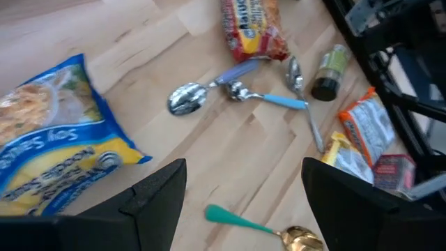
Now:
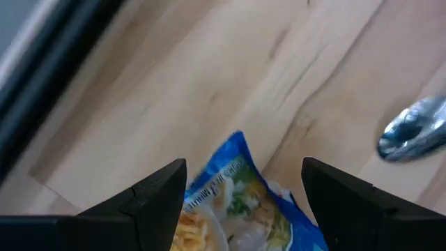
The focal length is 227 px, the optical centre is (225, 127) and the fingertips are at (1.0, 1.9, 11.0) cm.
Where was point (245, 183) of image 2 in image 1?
[79, 77]
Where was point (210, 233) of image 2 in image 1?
[47, 97]
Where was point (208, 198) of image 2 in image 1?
[52, 80]
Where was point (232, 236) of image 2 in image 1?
[63, 99]
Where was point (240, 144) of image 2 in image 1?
[80, 60]
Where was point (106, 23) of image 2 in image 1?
out of view
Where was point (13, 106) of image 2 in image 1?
out of view
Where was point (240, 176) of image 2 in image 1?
[76, 74]
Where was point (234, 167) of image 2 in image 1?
[73, 67]
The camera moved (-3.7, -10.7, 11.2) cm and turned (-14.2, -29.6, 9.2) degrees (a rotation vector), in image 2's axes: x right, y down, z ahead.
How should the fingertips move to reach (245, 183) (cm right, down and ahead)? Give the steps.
Match in image 1: (79, 77)
Lens distortion: small
With the camera's turn undone = (79, 77) rotated by (14.2, 29.6, -9.2) degrees = (198, 41)
Parallax in y = 41 - 183 = -142 px
Pixels from centre = 41 - 127 = -86 px
Depth = (focal length × move down - pixels from centre × move ahead) / parallax = (227 × (-10.7) - (-86) × 11.2) / (-142) = (-2428.9 - (-963.2)) / (-142) = -1465.7 / (-142) = 10.3 cm
Right of the camera = (x - centre x) × depth / focal length = (245 - 225) × 10.3 / 227 = 0.9 cm
Down from the camera = (y - centre y) × depth / focal length = (183 - 127) × 10.3 / 227 = 2.5 cm
From the fingertips = (right, down, depth) - fingertips = (0.9, 2.5, 10.3) - (1.0, 1.9, 11.0) = (-0.1, 0.6, -0.7) cm
Is that point where the fingertips would close? yes
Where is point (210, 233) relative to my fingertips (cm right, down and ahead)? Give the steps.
Match in image 1: (47, 97)
Lens distortion: small
With the camera's turn undone = (47, 97) rotated by (14.2, 29.6, -9.2) degrees = (181, 65)
Parallax in y = 65 - 233 = -168 px
Pixels from centre = 65 - 127 = -62 px
Depth = (focal length × move down - pixels from centre × move ahead) / parallax = (227 × (-10.7) - (-62) × 11.2) / (-168) = (-2428.9 - (-694.4)) / (-168) = -1734.5 / (-168) = 10.3 cm
Right of the camera = (x - centre x) × depth / focal length = (210 - 225) × 10.3 / 227 = -0.7 cm
Down from the camera = (y - centre y) × depth / focal length = (233 - 127) × 10.3 / 227 = 4.8 cm
From the fingertips = (right, down, depth) - fingertips = (-0.7, 4.8, 10.3) - (1.0, 1.9, 11.0) = (-1.7, 2.9, -0.7) cm
Is that point where the fingertips would close? no
